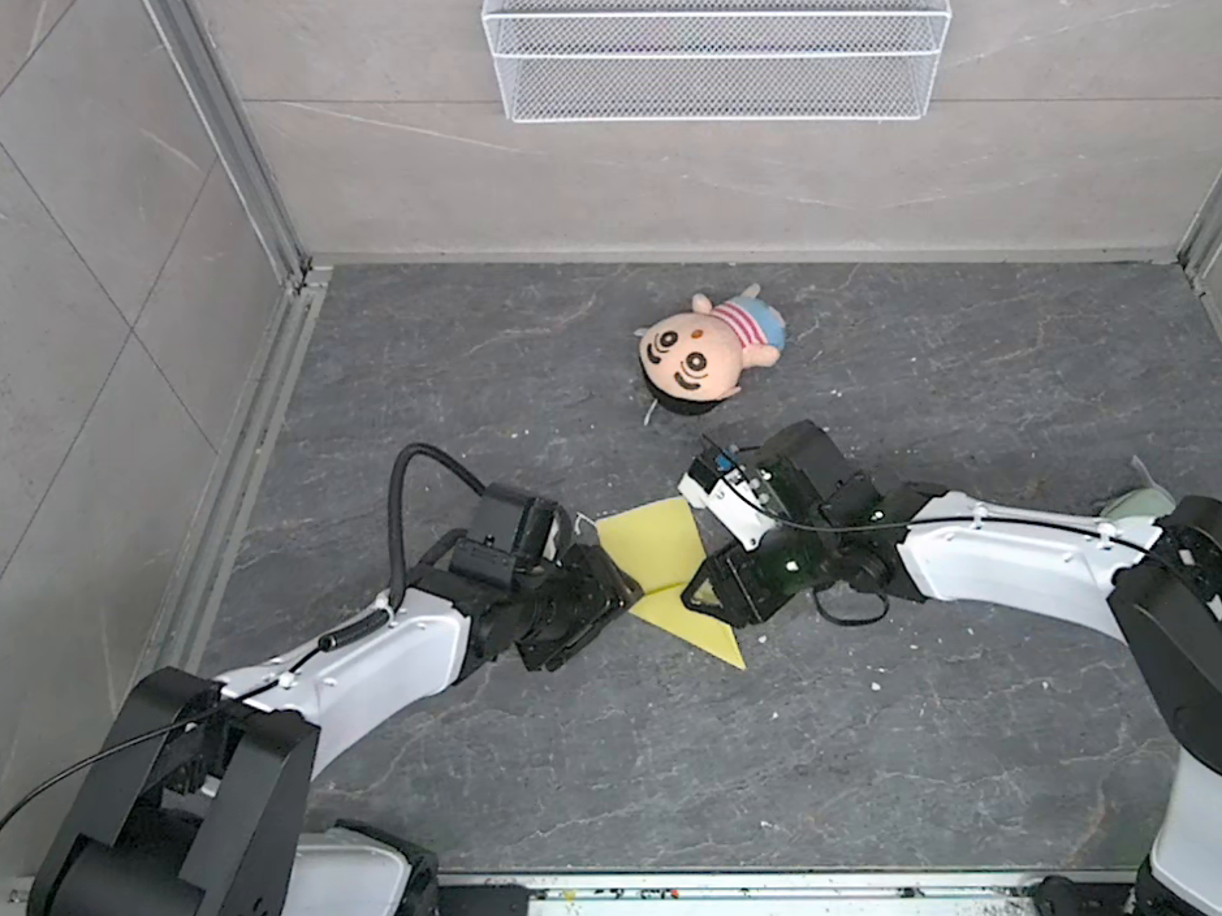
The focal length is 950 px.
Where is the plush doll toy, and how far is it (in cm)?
(695, 359), 102.2 cm
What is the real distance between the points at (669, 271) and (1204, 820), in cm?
83.2
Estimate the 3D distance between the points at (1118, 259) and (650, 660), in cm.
82.6
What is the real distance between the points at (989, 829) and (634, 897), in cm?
30.4
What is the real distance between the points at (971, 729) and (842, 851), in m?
0.161
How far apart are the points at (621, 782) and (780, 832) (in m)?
0.142
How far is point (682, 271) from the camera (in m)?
1.232
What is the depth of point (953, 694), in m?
0.878
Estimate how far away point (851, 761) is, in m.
0.839
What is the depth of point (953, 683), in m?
0.883
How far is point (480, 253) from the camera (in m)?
1.276
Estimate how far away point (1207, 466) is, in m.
1.040
